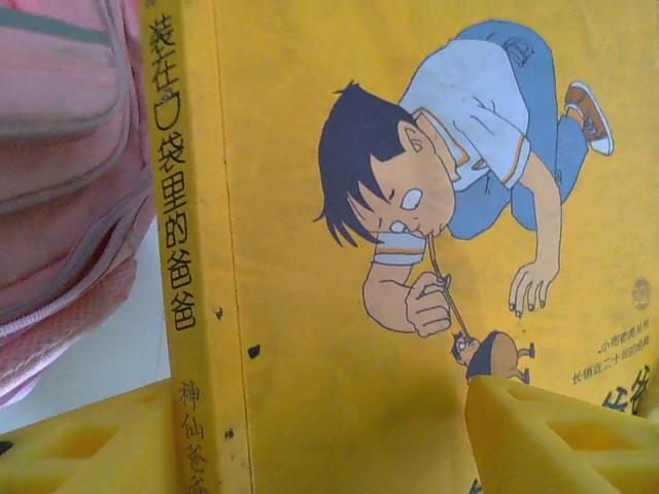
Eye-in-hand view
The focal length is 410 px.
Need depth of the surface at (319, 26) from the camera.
Approximately 7.7 centimeters.
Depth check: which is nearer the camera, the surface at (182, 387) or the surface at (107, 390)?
The surface at (182, 387), I think.
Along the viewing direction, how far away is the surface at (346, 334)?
Close to 8.0 centimeters.
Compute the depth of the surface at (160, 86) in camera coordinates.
Close to 6.6 centimeters.
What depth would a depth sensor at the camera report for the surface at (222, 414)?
Its depth is about 6.6 centimeters.
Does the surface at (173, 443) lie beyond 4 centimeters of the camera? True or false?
True
